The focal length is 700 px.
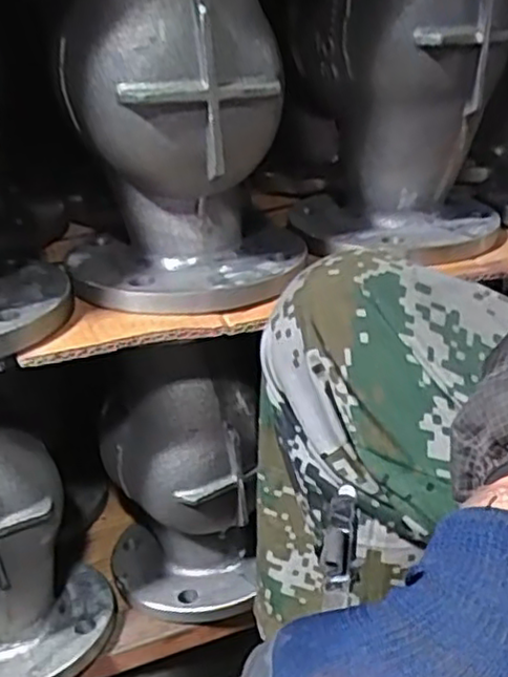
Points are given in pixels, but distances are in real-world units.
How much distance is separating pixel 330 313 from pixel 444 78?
20.7cm

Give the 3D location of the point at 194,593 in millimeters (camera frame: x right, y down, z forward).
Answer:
(-53, 226, 600)

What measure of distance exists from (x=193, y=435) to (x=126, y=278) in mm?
127

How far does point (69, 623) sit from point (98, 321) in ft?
0.90

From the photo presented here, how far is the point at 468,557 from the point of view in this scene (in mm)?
219

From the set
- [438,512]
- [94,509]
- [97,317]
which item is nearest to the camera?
[438,512]

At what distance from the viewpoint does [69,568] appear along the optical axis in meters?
0.67

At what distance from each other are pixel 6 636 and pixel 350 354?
14.64 inches

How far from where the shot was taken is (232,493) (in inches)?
21.92

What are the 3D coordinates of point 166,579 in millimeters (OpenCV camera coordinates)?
(-79, 218, 616)

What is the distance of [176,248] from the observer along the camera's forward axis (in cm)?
50.9

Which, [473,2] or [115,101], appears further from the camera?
[473,2]

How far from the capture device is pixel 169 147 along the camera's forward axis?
0.45 metres

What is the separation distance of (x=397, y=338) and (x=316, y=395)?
0.05m

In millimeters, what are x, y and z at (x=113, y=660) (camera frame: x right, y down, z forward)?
(-119, 273, 573)

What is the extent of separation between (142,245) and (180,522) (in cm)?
21.5

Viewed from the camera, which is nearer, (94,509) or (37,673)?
(37,673)

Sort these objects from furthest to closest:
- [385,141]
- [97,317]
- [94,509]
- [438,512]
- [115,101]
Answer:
1. [94,509]
2. [385,141]
3. [97,317]
4. [115,101]
5. [438,512]

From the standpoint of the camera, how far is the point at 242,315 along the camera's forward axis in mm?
483

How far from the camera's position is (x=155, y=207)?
50.3 cm

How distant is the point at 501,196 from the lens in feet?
2.12

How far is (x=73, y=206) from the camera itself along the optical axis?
66.2cm
